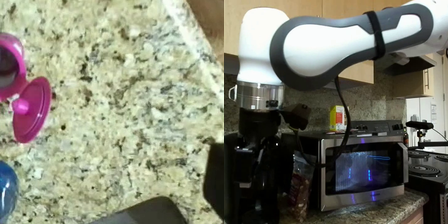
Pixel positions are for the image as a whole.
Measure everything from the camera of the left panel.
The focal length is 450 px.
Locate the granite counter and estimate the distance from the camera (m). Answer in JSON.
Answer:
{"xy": [117, 97], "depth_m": 0.402}

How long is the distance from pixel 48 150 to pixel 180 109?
0.122 m

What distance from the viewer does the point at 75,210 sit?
1.493ft

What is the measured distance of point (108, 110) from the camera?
0.407 metres

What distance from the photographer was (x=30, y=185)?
0.442 meters

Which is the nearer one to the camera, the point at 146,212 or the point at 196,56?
the point at 196,56

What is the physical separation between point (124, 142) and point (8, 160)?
111 millimetres

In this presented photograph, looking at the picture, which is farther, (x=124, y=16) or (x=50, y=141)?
(x=50, y=141)

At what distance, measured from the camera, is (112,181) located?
440 millimetres

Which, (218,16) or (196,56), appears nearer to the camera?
(196,56)

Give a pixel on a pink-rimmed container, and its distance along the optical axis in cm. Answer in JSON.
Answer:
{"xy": [0, 96], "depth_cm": 35.5}

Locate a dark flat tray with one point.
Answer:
(154,223)

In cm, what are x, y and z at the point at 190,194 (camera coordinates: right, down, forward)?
(7.0, 7.7, 44.5)

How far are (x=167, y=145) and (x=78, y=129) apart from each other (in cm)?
8.0

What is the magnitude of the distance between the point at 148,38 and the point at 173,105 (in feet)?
0.207

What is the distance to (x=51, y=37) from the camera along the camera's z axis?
376 millimetres

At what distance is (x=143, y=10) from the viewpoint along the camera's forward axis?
36.9 centimetres

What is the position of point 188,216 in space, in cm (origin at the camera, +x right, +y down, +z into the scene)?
(7.0, 9.9, 45.6)

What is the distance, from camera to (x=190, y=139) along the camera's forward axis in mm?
419

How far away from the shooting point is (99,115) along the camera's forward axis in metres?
0.408
